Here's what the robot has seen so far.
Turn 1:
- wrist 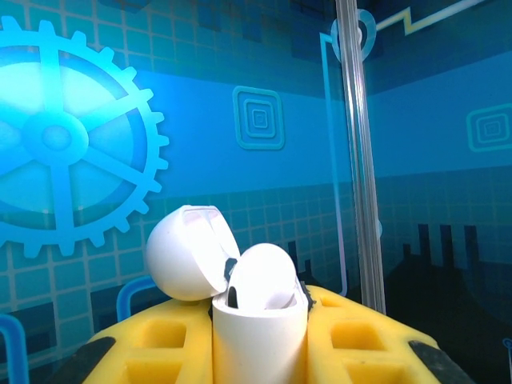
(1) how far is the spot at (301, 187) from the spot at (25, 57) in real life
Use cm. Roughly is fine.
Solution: Roughly 48 centimetres.
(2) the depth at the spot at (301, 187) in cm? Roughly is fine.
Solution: Roughly 64 centimetres.
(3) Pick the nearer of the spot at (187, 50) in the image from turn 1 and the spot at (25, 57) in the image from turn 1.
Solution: The spot at (25, 57) in the image from turn 1.
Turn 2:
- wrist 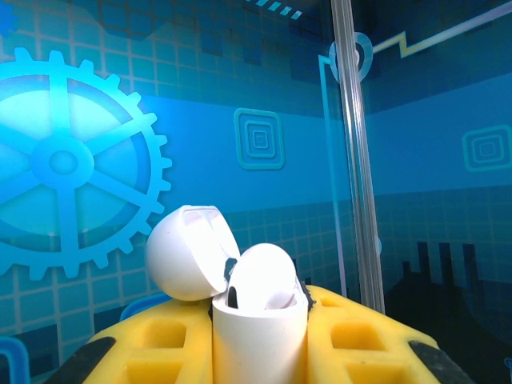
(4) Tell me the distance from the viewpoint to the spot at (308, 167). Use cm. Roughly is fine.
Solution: Roughly 67 centimetres.
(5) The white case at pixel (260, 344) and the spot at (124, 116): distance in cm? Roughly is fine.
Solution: Roughly 45 centimetres.
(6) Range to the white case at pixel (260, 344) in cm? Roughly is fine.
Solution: Roughly 7 centimetres.
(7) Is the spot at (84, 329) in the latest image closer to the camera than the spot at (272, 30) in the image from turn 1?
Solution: Yes.
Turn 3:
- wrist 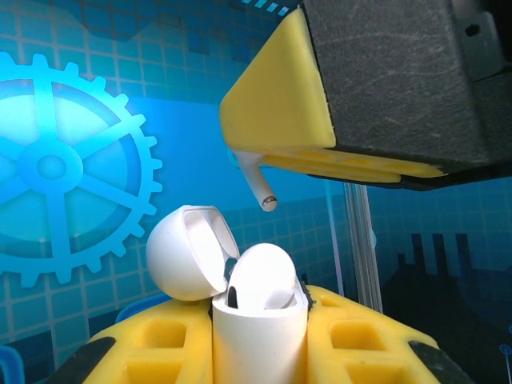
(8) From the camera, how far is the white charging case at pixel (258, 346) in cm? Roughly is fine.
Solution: Roughly 7 centimetres.
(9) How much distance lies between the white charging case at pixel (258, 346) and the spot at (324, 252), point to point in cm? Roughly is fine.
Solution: Roughly 65 centimetres.
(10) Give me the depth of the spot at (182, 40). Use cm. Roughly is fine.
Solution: Roughly 53 centimetres.
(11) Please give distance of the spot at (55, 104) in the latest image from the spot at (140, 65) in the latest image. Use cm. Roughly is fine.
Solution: Roughly 14 centimetres.
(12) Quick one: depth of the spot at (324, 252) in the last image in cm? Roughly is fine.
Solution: Roughly 69 centimetres.
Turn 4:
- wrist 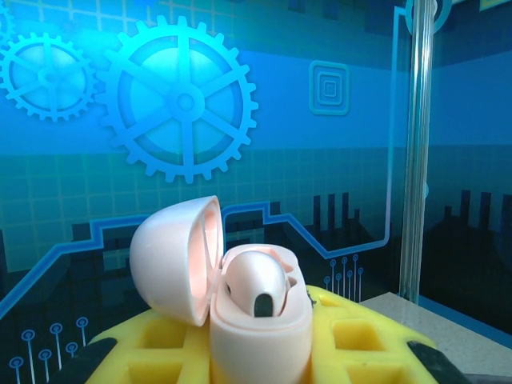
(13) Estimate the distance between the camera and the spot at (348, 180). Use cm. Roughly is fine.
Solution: Roughly 75 centimetres.
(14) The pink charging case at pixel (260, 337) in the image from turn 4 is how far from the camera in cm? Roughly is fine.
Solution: Roughly 5 centimetres.
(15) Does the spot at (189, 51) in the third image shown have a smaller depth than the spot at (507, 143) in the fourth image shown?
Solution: Yes.
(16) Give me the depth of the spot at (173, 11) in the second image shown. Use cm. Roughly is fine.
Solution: Roughly 51 centimetres.
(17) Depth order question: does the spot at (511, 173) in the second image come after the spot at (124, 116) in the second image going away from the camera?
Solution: Yes.
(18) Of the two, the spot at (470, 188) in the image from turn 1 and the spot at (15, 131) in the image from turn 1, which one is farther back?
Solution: The spot at (470, 188) in the image from turn 1.
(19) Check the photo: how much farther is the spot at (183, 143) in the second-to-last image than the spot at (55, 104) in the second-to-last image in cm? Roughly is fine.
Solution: Roughly 11 centimetres.
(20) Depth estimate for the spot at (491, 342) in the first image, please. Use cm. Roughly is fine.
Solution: Roughly 57 centimetres.
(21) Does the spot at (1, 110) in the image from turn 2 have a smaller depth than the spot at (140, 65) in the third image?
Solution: Yes.
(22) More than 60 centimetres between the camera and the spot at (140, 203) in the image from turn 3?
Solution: No.
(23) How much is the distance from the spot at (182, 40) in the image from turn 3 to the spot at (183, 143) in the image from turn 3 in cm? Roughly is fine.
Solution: Roughly 18 centimetres.
